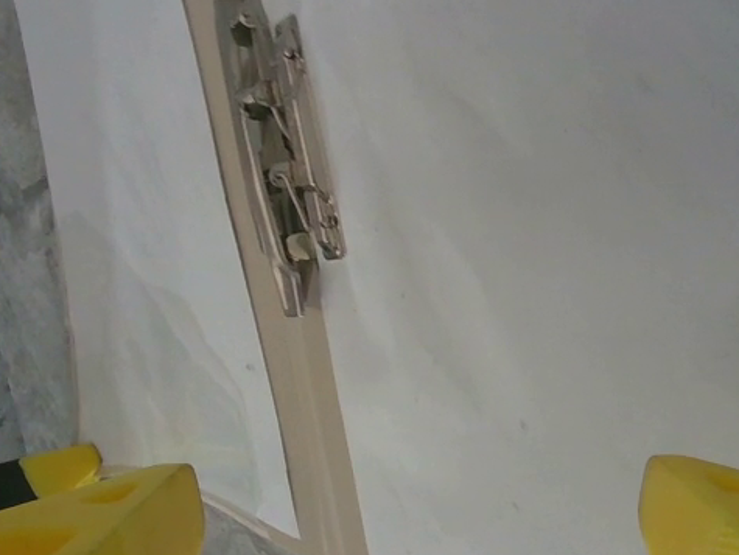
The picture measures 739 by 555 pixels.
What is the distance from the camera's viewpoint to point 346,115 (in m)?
0.168

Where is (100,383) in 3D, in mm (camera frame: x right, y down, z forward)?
(-178, 70, 419)

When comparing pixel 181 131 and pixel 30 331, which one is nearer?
pixel 181 131

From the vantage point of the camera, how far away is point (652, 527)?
0.088 meters

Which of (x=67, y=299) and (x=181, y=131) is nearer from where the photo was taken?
(x=181, y=131)

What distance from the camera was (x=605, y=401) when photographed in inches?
4.95

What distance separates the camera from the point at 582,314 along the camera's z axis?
0.411 ft

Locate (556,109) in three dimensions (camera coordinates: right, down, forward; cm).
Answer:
(3.8, -3.4, 12.0)

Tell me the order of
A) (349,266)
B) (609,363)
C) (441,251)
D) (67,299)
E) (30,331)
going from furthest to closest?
(30,331) > (67,299) > (349,266) > (441,251) > (609,363)

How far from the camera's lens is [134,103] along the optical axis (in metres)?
0.278

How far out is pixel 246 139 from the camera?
0.205 meters

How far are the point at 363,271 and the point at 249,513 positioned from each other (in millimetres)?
155

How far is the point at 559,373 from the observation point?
13.3 centimetres

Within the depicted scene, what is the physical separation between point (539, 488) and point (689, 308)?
0.061 meters

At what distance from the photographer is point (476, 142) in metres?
0.137

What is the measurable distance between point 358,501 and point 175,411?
15.0 cm

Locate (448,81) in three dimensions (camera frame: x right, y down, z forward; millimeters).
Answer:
(19, -46, 139)

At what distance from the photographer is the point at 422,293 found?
16.1 centimetres

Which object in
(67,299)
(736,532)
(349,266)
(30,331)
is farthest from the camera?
(30,331)

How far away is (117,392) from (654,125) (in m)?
0.368

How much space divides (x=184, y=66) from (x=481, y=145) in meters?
0.145

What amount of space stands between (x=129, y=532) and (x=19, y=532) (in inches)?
0.49

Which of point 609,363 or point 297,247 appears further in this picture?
point 297,247
